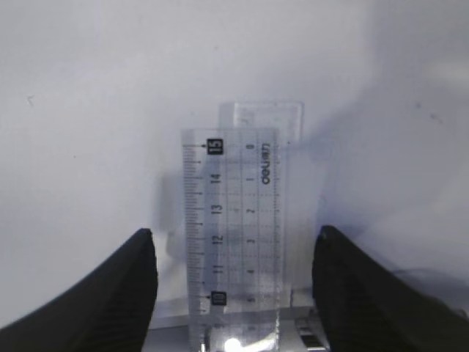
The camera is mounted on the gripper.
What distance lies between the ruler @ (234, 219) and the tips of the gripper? Approximately 0.4 in
